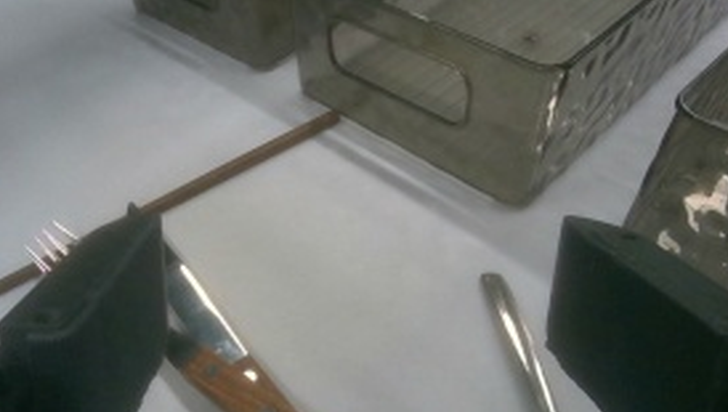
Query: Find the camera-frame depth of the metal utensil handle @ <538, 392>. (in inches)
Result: 8.3
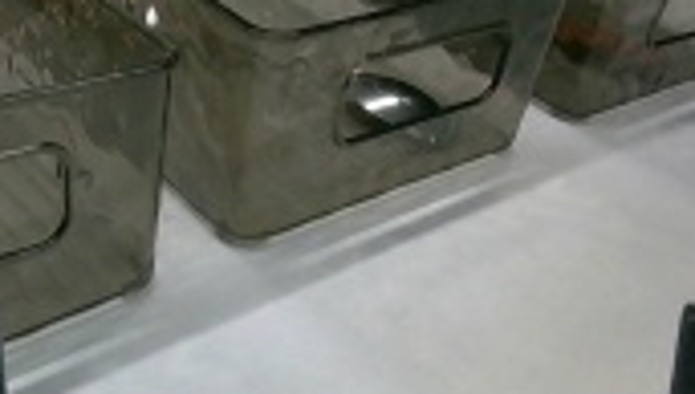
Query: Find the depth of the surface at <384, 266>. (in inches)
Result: 11.8
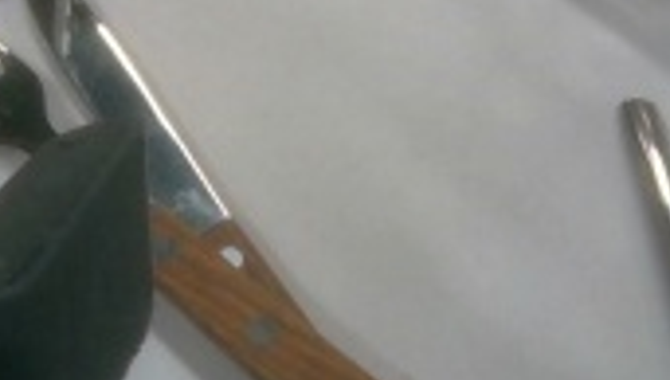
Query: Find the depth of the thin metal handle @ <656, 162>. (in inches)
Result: 8.0
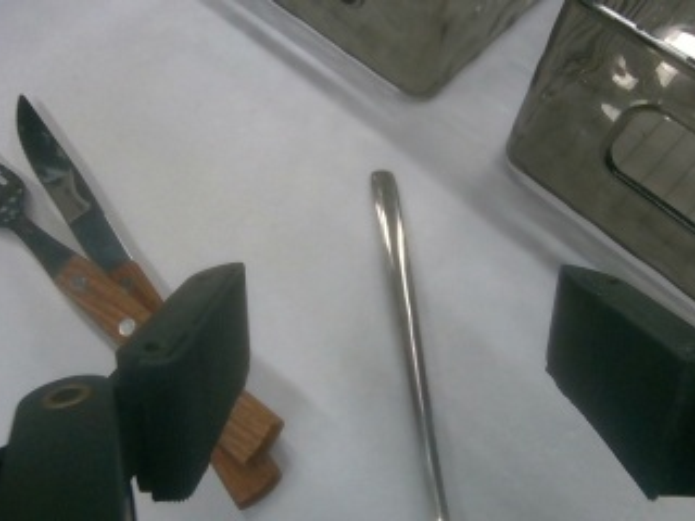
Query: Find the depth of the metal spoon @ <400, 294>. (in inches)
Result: 6.9
